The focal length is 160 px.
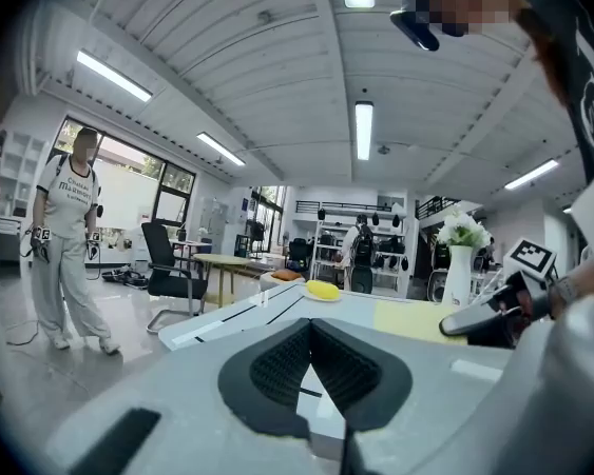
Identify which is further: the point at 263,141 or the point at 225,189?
the point at 225,189

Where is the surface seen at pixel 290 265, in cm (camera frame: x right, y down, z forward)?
(-14.2, 62.5, 345.1)

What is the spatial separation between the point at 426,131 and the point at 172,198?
537.2 centimetres

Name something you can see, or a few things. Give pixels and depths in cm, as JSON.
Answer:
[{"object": "table", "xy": [289, 311], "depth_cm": 38.5}]

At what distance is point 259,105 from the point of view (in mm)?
1919

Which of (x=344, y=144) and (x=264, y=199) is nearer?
(x=344, y=144)

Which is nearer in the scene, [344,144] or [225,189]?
[344,144]

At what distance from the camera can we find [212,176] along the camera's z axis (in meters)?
4.079

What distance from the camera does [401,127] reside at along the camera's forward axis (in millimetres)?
1808

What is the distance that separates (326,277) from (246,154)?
10.302 ft

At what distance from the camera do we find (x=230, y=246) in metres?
4.761

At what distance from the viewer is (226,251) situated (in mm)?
4613

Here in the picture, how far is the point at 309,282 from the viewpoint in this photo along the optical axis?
1.899 feet

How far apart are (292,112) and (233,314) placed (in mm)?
2627

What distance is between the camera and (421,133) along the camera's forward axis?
1.745m

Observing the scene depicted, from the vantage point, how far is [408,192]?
3.166 meters

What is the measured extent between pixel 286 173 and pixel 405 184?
120.37 inches

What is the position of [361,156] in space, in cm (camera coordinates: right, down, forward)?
(102.9, -132.9, 230.2)
